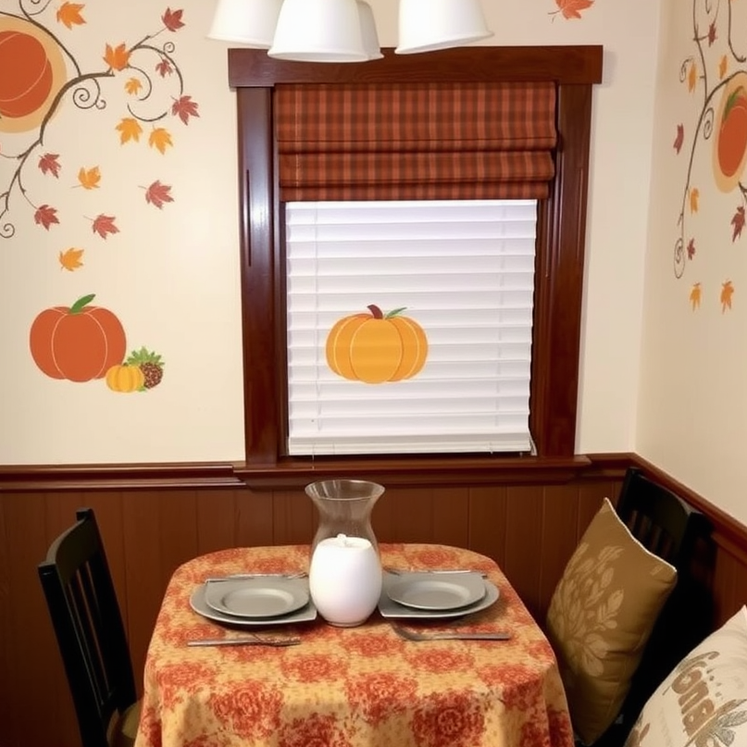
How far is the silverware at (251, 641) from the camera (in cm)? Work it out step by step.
Edge pixels: (187, 642), (300, 640)
Real span ≈ 21.8 cm
Span in pixels = sqrt((300 - 187)^2 + (642 - 640)^2) = 113 px
Focal length ≈ 1010 px
Distance = focal length * real span / span in pixels = 1010 * 21.8 / 113 = 194.8 cm
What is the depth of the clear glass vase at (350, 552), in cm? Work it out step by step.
Edge pixels: (344, 479), (344, 627)
Real span ≈ 29.5 cm
Span in pixels = 627 - 479 = 148 px
Distance = focal length * real span / span in pixels = 1010 * 29.5 / 148 = 201.3 cm
